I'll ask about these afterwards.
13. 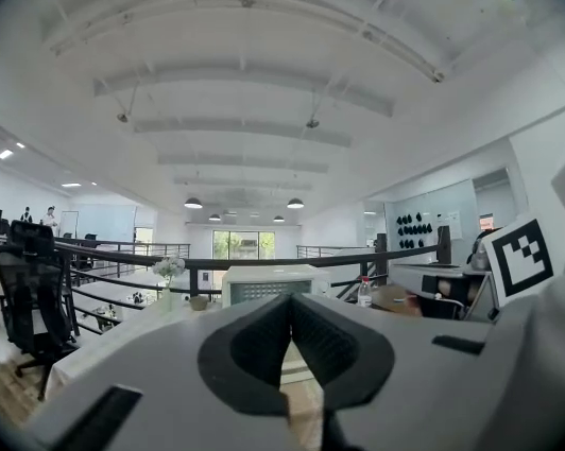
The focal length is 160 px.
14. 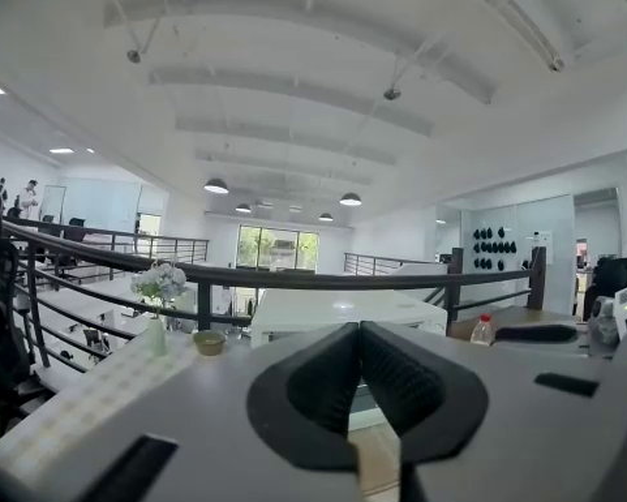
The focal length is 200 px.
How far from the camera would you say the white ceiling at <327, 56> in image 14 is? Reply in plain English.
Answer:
The white ceiling at <327, 56> in image 14 appears at a camera distance of 1.88 meters.
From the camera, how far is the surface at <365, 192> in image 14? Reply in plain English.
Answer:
Along the camera's viewing axis, the surface at <365, 192> in image 14 is 5.90 meters out.
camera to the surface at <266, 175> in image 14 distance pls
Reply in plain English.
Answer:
The range from the camera to the surface at <266, 175> in image 14 is 5.60 meters.
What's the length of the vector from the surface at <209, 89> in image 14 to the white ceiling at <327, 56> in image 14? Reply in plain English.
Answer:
The vector from the surface at <209, 89> in image 14 to the white ceiling at <327, 56> in image 14 has a length of 2.20 meters.
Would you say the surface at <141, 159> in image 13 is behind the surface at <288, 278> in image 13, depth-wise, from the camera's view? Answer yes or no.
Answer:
yes
